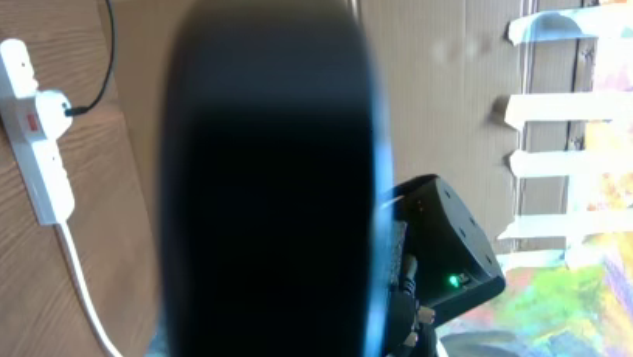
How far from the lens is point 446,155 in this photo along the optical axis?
100.8 centimetres

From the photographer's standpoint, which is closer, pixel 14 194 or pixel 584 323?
pixel 14 194

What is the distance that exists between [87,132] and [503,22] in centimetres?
72.0

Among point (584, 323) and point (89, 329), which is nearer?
point (89, 329)

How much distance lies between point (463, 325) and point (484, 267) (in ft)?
3.24

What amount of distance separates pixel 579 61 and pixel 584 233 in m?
0.36

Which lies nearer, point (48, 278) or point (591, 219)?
point (48, 278)

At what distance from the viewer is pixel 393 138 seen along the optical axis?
3.239ft

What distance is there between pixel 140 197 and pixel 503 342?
0.88m

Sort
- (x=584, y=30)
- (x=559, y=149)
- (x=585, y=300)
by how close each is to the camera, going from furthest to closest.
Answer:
(x=585, y=300)
(x=559, y=149)
(x=584, y=30)

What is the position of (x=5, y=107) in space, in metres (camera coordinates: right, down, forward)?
(-0.327, -0.075, 0.506)

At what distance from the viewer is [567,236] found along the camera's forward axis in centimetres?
109.1

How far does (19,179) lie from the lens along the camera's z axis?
52.8 centimetres

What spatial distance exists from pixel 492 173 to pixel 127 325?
737mm

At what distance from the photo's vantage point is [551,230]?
42.62 inches

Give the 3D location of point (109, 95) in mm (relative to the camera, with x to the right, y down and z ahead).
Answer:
(-358, -143, 851)

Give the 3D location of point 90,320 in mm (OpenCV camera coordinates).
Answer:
(-308, 193, 648)

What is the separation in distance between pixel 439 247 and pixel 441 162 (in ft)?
2.60

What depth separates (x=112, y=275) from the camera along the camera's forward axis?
0.75 meters

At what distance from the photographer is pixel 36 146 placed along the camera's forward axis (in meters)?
0.53

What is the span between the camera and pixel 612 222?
1086 mm

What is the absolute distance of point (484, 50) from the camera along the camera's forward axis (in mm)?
942

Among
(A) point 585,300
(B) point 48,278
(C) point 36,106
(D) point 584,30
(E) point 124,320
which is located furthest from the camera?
(A) point 585,300
